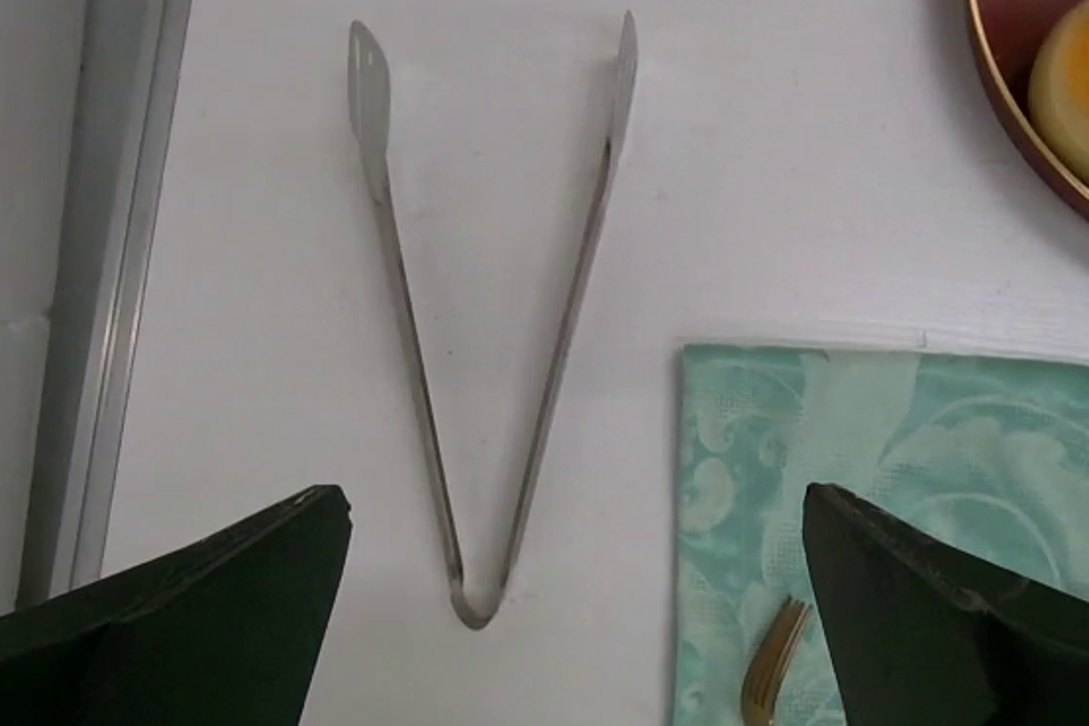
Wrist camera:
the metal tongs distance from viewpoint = 0.377 m
